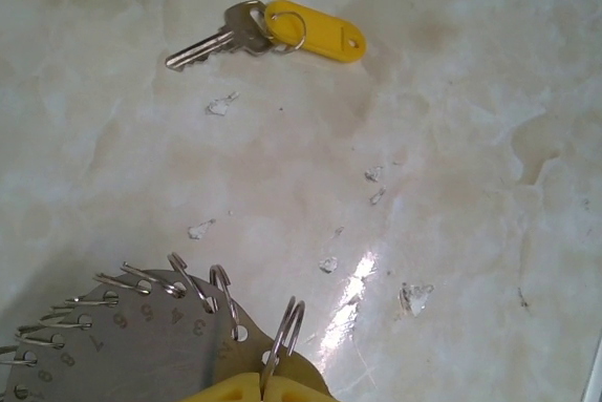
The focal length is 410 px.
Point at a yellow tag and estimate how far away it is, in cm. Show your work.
Pixel: (332, 38)
Endpoints: (265, 15), (365, 49)
Size in the image = √((365 - 265)² + (49 - 15)²) = 106 px
Physical size ≈ 4.9 cm
Depth = focal length × physical size / size in the image = 410 × 4.9 / 106 = 19.0 cm
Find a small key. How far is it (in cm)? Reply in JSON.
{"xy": [239, 33], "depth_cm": 17.3}
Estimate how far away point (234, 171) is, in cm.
16.4
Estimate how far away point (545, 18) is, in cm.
23.0
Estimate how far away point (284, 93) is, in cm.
17.6
